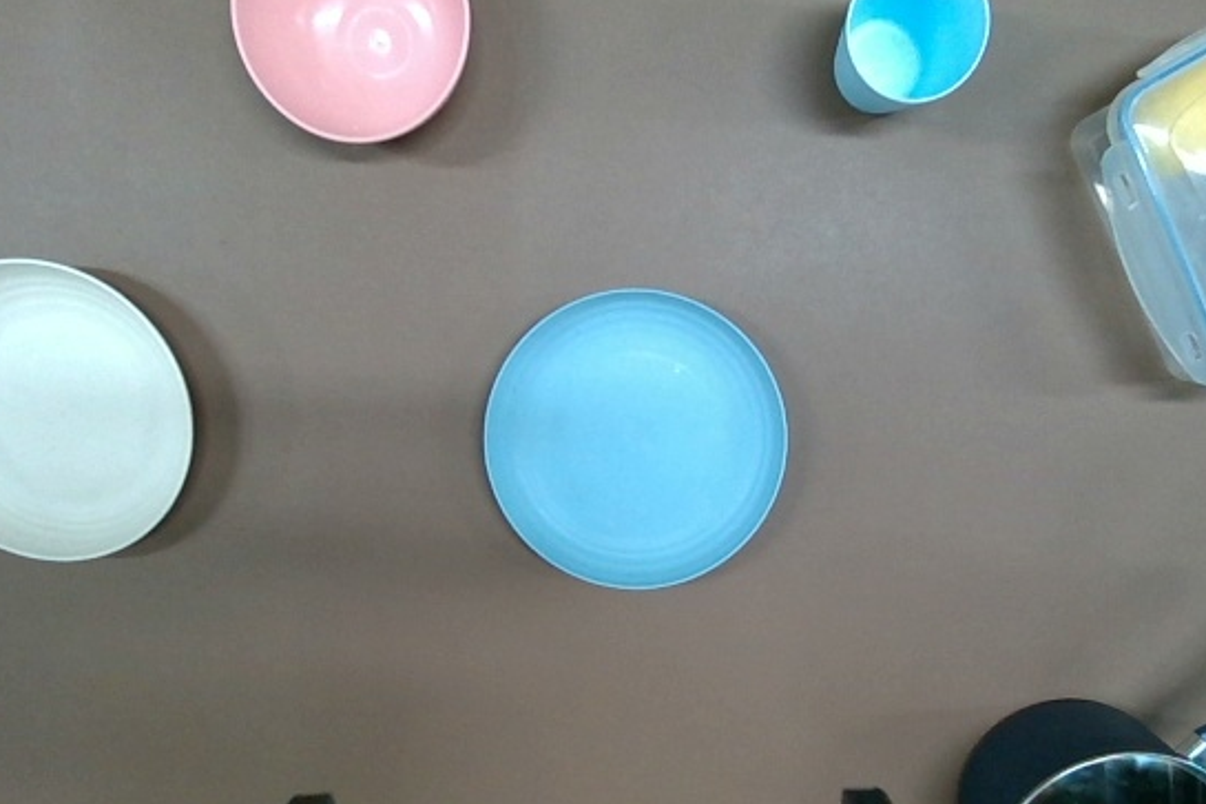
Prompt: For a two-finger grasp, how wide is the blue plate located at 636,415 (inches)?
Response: 7.8 in

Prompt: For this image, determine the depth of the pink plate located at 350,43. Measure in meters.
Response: 0.527 m

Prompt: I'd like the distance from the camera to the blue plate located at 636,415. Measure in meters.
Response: 0.570 m

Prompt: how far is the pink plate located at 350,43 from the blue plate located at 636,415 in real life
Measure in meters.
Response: 0.291 m

